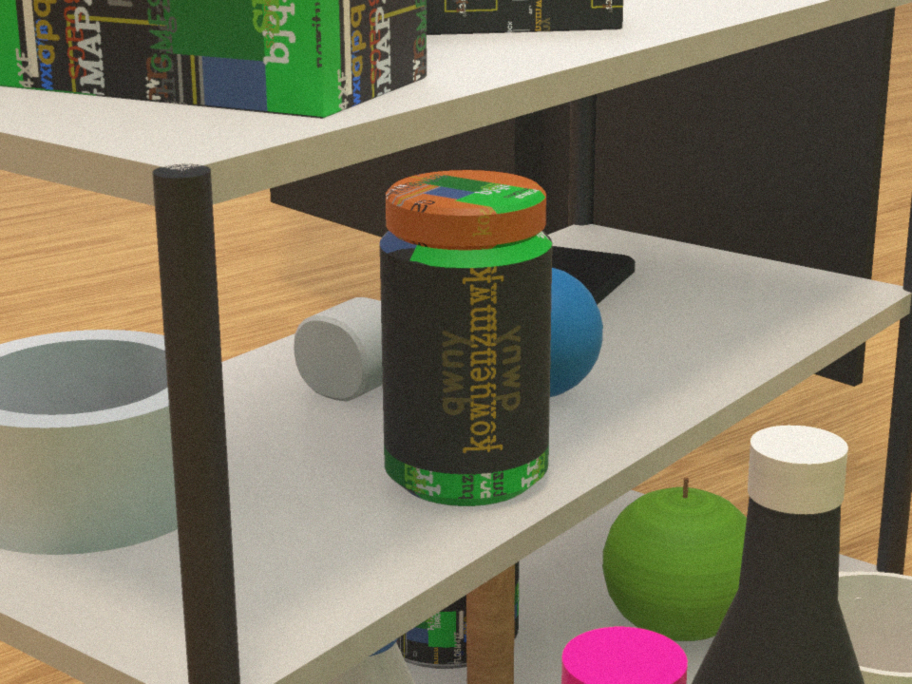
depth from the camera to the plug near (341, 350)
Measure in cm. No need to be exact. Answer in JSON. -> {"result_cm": 68}
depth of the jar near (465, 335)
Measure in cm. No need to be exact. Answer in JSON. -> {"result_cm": 57}
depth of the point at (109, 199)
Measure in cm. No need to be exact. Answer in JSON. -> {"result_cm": 167}
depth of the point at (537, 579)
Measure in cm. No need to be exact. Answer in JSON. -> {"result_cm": 88}
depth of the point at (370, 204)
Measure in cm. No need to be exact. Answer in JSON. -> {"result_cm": 124}
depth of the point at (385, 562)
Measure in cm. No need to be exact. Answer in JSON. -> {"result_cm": 56}
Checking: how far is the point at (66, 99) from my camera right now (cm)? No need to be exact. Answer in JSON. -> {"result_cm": 50}
